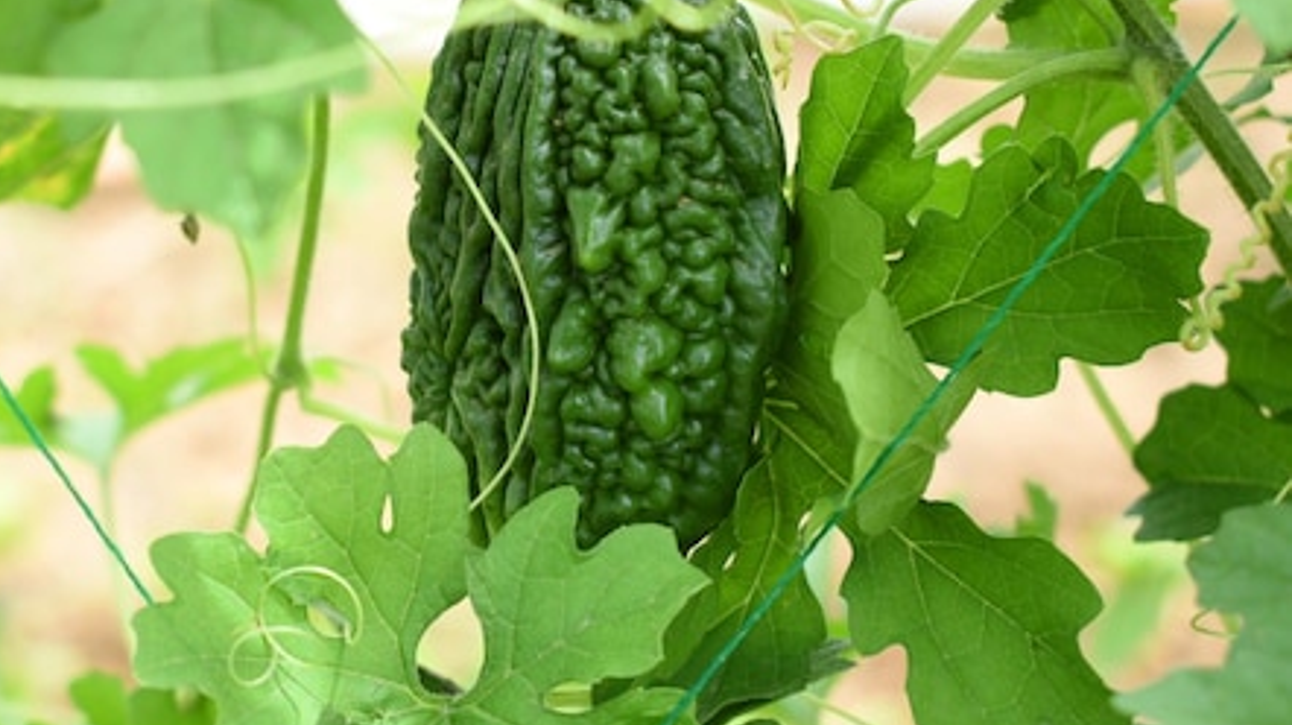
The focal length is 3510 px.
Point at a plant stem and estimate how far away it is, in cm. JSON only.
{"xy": [299, 287], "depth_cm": 99.5}
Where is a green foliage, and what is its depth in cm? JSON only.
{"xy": [1071, 287], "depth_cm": 90.4}
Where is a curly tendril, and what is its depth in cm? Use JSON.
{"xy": [1243, 255], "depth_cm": 98.5}
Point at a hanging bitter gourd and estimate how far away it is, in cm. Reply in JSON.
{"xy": [603, 249], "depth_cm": 88.0}
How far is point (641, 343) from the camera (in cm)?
88.6
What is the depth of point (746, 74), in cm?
88.7
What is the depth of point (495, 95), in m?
0.90
